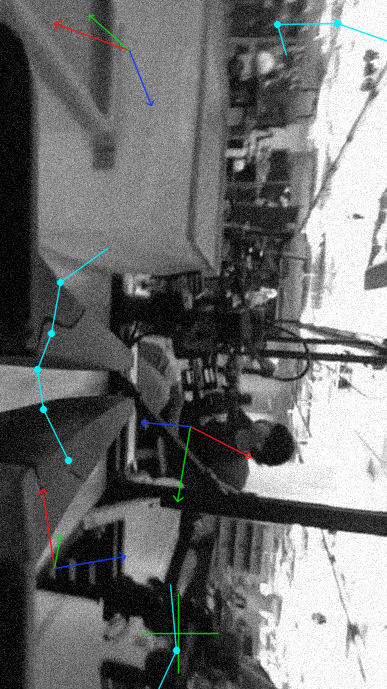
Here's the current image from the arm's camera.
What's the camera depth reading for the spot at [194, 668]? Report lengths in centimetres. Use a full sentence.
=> Looking through the camera, the spot at [194, 668] is about 71.2 cm away.
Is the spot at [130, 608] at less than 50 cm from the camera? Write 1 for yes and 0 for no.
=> 0
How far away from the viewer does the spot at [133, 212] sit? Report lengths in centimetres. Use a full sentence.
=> The estimated depth of the spot at [133, 212] from the camera is 42.0 cm.
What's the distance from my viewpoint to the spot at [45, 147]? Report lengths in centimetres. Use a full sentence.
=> The z-distance from the camera to the spot at [45, 147] is 43.5 cm.
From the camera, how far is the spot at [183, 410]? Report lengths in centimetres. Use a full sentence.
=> Seen from the camera, the spot at [183, 410] lies at a depth of 184.3 cm.
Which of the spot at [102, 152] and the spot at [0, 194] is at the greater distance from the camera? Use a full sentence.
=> Between the spot at [102, 152] and the spot at [0, 194], the more distant from the lens is the spot at [102, 152].
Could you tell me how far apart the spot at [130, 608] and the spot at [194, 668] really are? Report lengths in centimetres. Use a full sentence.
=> Measured in 3D, the distance from the spot at [130, 608] to the spot at [194, 668] is 16.4 cm.
